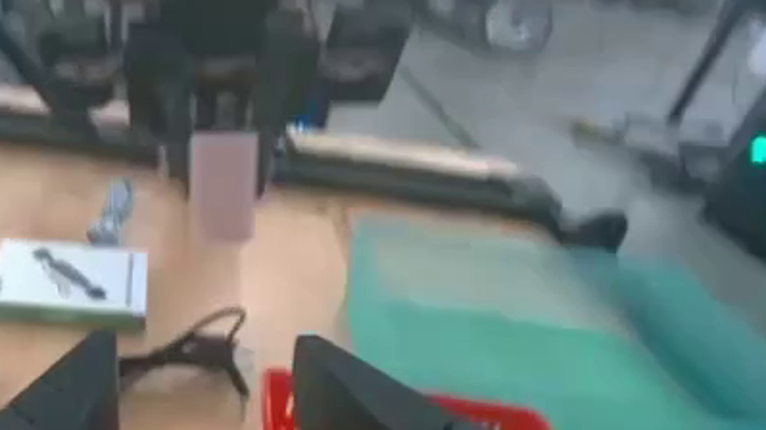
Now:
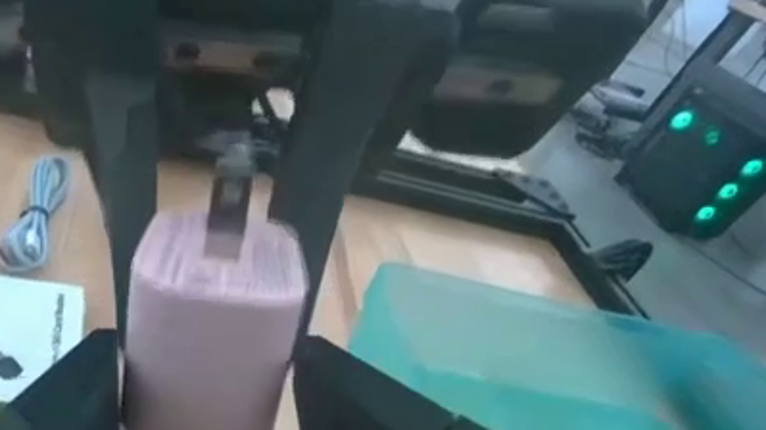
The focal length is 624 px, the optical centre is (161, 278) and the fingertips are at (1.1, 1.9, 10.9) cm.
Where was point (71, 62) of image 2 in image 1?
[147, 77]
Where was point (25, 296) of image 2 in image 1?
[107, 256]
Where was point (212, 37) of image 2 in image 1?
[211, 62]
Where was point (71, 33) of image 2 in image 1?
[147, 61]
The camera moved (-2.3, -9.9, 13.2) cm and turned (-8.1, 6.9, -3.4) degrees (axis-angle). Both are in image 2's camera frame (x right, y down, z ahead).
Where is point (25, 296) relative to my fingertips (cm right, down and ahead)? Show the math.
Match in image 1: (107, 256)
Lens distortion: small
Without the rotation = (107, 256) rotated by (8.1, -6.9, 3.4) degrees = (33, 160)
Disparity in y = 160 - 296 = -136 px
Pixels from centre = 160 - 278 = -118 px
Depth = (focal length * move down - pixels from centre * move ahead) / disparity = (624 * (-9.9) - (-118) * 13.2) / (-136) = (-6177.6 - (-1557.6)) / (-136) = -4620 / (-136) = 34.0 cm
Right of the camera = (x - centre x) * depth / focal length = (25 - 161) * 34.0 / 624 = -7.4 cm
Down from the camera = (y - centre y) * depth / focal length = (296 - 278) * 34.0 / 624 = 1.0 cm
From the fingertips = (right, down, depth) - fingertips = (-7.4, 1.0, 34.0) - (1.1, 1.9, 10.9) = (-8.5, -0.9, 23.1) cm
Between the fingers? no
